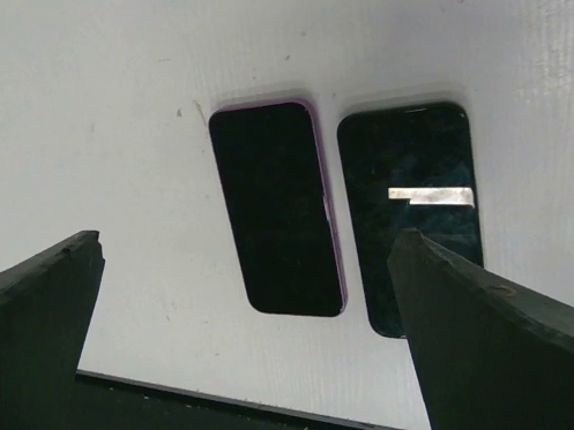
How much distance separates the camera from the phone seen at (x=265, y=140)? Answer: 30.6cm
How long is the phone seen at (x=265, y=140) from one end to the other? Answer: 14.5cm
